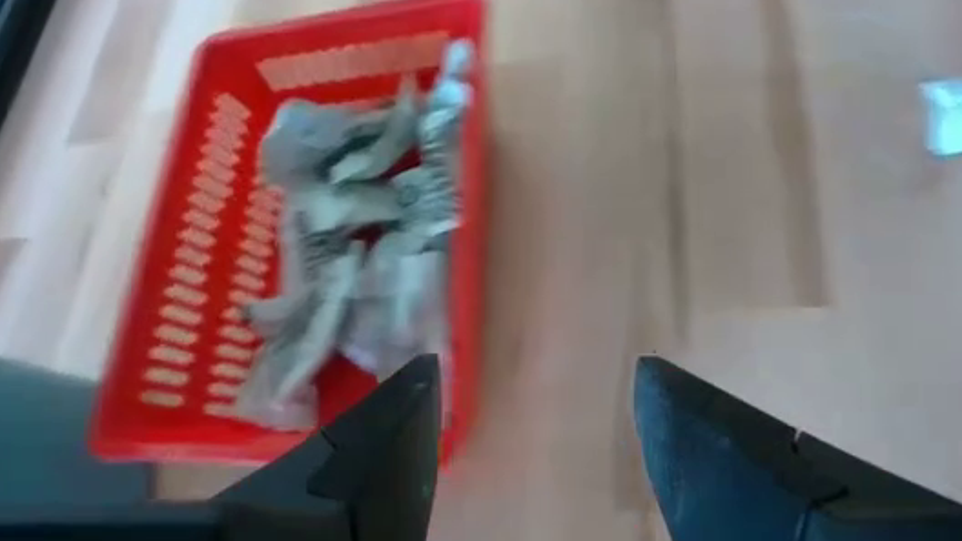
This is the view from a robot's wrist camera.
the red basket at [332, 57] lateral side	left
the red basket at [332, 57] distance along gripper axis	5.4in
